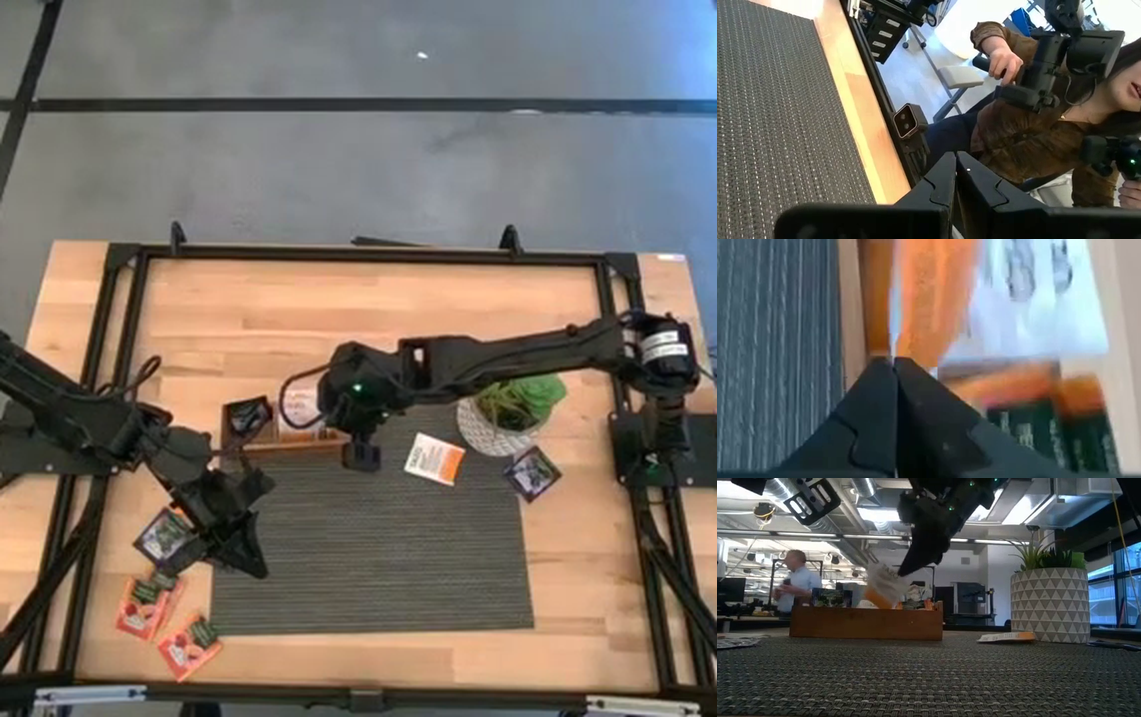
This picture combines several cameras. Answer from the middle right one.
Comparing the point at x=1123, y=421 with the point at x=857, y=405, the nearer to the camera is the point at x=857, y=405.
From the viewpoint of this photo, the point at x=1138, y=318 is 23.9 cm away.
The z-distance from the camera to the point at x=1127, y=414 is 22.9 cm.
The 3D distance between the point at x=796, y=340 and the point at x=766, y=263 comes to 4.5 cm.
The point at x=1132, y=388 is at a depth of 23.1 cm.
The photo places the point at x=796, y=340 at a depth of 21.6 cm.
